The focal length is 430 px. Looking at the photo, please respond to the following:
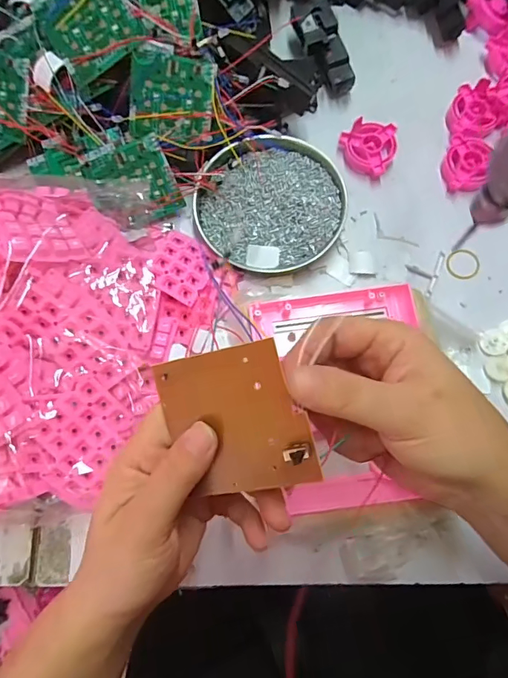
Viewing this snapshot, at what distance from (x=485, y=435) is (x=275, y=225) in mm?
263

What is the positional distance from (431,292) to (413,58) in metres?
0.27

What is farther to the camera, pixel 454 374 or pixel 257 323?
pixel 257 323

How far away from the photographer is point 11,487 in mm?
309

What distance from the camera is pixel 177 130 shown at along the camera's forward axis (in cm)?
38.3

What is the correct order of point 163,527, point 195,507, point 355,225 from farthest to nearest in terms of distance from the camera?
point 355,225
point 195,507
point 163,527

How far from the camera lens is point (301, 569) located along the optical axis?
336mm

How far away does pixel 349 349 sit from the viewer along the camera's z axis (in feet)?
0.72

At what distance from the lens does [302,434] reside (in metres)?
0.20

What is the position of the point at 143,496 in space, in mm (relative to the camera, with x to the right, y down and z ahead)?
(-54, 76, 210)

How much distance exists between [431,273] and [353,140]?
149 millimetres

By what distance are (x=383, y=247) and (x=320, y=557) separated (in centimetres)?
27.4

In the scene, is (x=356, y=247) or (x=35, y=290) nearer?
(x=35, y=290)

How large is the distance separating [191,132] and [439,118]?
0.25m

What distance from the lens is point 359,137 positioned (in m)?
0.41

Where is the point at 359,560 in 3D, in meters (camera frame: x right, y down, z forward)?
(0.078, 0.163, 0.319)

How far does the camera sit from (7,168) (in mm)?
413

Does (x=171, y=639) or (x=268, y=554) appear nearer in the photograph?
(x=268, y=554)

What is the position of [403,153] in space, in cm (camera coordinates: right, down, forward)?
(14.8, -18.4, 42.8)

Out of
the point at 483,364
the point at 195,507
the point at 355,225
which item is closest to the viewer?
the point at 195,507

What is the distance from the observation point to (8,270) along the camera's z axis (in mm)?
307

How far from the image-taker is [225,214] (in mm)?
402

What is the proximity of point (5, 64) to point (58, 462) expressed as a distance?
0.33m
